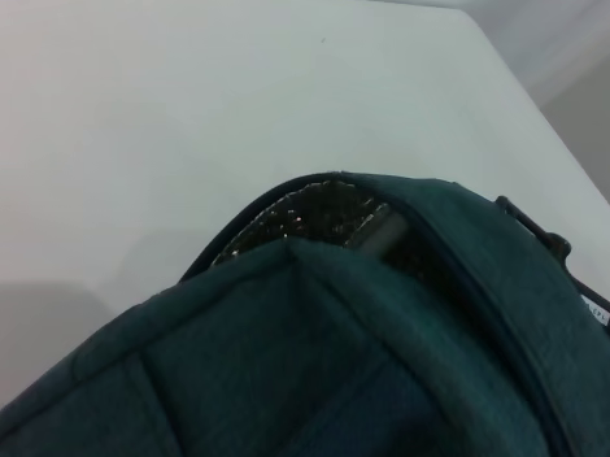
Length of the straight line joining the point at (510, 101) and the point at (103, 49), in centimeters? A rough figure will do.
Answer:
49
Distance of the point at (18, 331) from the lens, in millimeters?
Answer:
320
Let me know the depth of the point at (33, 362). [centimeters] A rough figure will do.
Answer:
32
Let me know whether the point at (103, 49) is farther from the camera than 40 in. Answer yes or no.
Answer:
no
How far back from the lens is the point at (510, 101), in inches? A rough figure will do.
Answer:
32
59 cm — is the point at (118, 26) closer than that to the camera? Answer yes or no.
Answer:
yes
